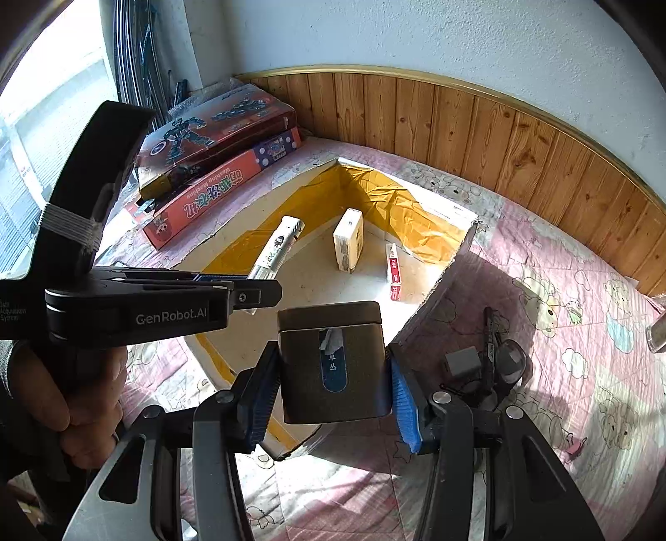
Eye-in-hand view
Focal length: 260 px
(1) Give the range difference of the grey cube at <462, 360> relative to the lighter at <276, 246>. I need it in centimeters. Answer in a sentence.
Solution: Measured from the camera, the grey cube at <462, 360> sits behind the lighter at <276, 246> by 7.2 cm.
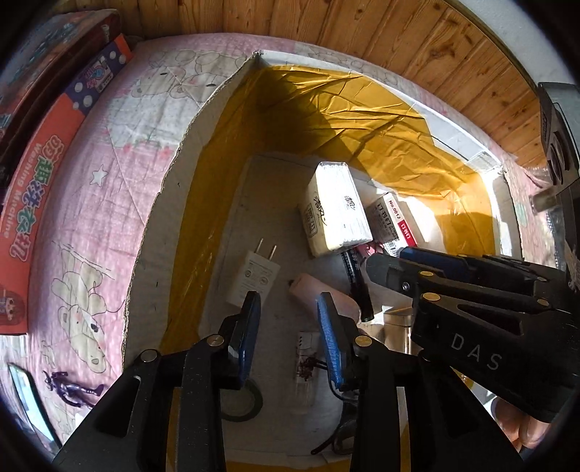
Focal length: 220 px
(2) Give the range difference of the white charger at <254, 278> relative to the tissue pack at <335, 214>. I need it in centimeters. Answer in a sentence.
Solution: Measured from the camera, the white charger at <254, 278> sits behind the tissue pack at <335, 214> by 5.1 cm.
